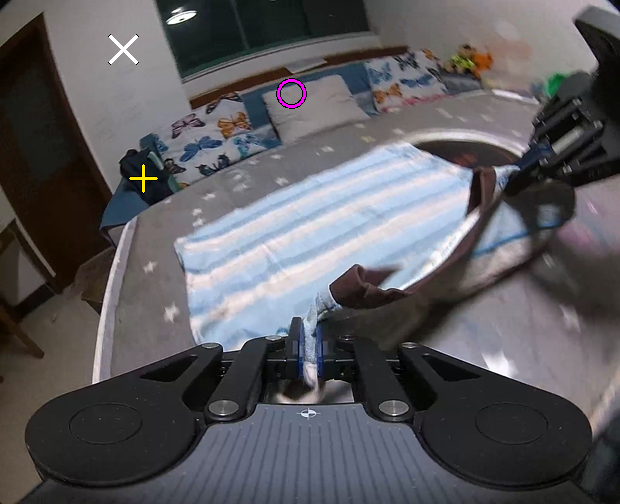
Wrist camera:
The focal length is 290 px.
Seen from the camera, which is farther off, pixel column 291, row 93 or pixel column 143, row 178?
pixel column 291, row 93
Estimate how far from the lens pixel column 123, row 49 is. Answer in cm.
117.3
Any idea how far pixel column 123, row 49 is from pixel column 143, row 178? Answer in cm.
105.8
